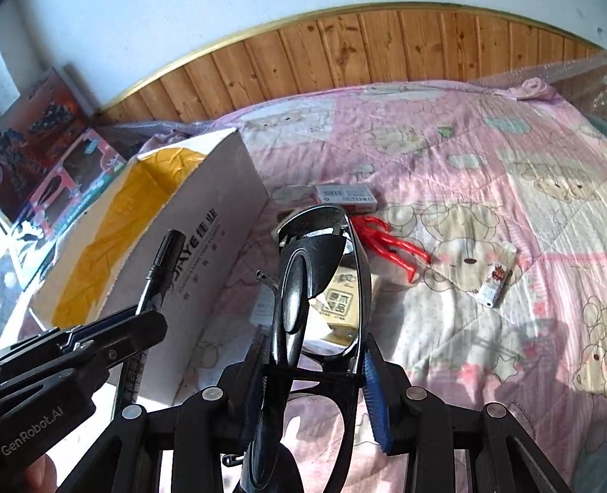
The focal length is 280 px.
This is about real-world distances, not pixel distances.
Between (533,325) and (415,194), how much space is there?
0.690ft

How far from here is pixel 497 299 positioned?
0.210 meters

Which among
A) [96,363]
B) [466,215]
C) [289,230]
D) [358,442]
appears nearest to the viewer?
[96,363]

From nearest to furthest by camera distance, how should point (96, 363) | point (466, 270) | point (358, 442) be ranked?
point (96, 363) → point (358, 442) → point (466, 270)

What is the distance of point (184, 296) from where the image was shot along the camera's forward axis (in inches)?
10.10

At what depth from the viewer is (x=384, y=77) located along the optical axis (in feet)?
1.846

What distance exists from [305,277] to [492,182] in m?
0.339

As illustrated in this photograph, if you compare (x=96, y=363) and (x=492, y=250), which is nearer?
(x=96, y=363)

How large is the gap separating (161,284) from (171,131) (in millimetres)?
754

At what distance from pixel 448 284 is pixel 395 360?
0.298 feet

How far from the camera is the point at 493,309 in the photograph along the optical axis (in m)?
0.206

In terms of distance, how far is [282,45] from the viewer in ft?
1.752

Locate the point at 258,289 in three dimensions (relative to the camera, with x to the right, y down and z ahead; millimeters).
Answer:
(-49, 46, 295)

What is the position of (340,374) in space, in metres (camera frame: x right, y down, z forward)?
(0.014, 0.048, 0.096)

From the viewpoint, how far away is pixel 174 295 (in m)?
0.244

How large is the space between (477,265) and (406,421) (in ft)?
0.760

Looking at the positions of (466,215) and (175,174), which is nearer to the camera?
(466,215)

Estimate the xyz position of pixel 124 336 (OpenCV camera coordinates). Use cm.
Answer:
(-8.6, 4.1, 10.7)

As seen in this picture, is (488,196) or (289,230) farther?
(488,196)

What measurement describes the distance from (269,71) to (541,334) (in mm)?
736

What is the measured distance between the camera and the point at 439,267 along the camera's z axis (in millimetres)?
251

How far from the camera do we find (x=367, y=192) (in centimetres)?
33.0

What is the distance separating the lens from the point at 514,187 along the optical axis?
289 mm
